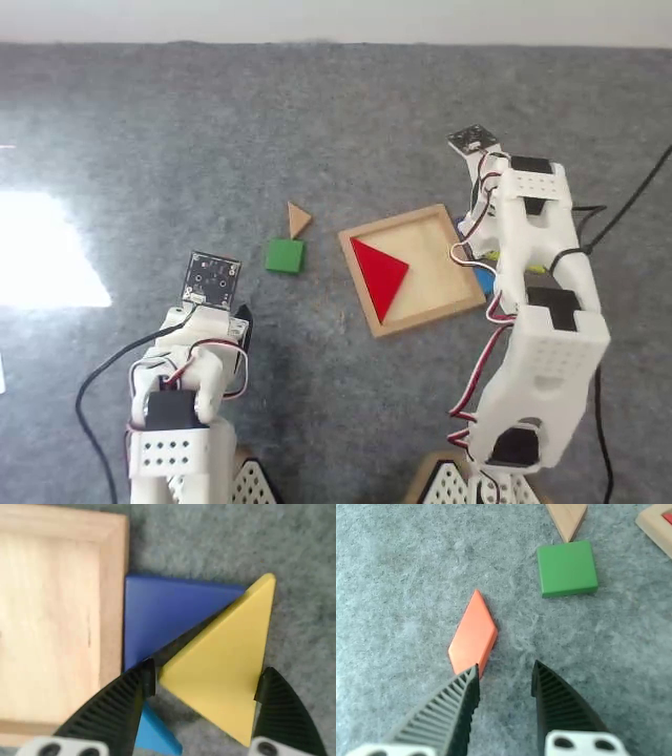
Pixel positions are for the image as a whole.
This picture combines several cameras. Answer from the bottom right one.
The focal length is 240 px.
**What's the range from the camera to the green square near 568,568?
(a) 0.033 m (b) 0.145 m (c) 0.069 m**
(b)

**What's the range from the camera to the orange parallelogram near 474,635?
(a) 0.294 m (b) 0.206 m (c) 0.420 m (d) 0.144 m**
(d)

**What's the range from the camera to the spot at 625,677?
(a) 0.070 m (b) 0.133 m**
(b)

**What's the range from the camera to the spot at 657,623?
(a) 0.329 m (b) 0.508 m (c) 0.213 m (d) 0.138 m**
(d)

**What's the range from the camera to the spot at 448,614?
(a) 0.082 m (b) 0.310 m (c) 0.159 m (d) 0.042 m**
(c)

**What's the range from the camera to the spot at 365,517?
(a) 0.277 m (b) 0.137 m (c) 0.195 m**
(c)

